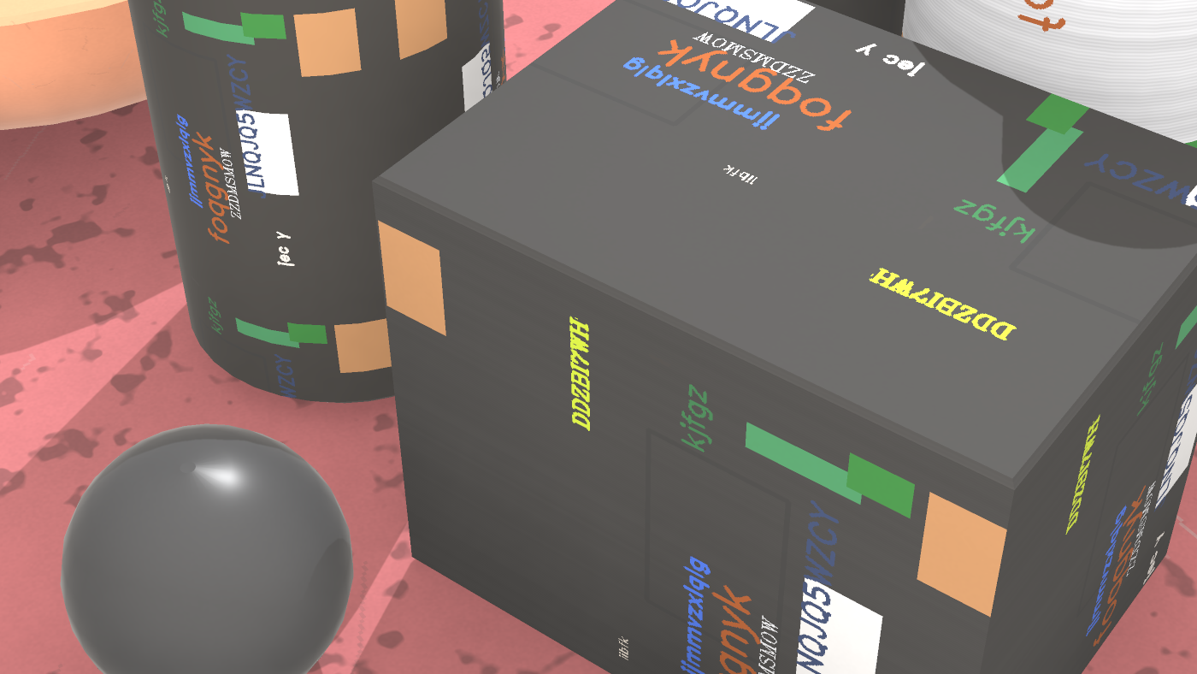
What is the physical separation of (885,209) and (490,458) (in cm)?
7.0

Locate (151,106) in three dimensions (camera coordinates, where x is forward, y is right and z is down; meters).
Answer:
(0.325, -0.073, -0.038)

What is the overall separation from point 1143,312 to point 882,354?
0.113ft

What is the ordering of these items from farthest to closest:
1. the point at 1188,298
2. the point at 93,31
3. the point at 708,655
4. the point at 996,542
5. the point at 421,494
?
the point at 93,31 → the point at 421,494 → the point at 708,655 → the point at 1188,298 → the point at 996,542

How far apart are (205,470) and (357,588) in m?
0.048

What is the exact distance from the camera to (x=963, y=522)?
23.8cm

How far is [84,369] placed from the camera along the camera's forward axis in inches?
14.24

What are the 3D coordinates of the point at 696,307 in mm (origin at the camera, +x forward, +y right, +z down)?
(253, 12, -4)

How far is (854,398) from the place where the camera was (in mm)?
240

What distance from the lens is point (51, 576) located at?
32.5cm

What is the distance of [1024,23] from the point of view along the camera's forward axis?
29.7 centimetres

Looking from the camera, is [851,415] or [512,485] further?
[512,485]

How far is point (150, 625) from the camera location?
27.7 cm

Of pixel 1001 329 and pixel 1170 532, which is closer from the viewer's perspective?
pixel 1001 329

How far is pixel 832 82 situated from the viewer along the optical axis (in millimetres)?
290

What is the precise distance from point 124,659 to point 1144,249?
151mm

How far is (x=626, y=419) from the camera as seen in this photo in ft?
0.882

